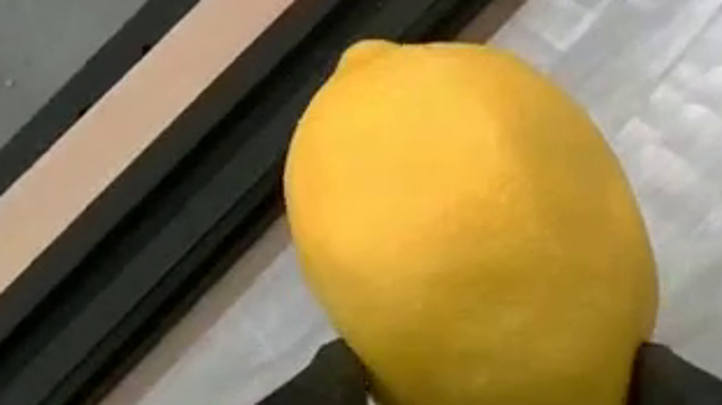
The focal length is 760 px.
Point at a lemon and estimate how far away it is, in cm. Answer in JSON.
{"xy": [473, 257], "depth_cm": 9.2}
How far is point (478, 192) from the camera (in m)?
0.092
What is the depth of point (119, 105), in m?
0.144
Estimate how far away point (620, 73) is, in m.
0.144
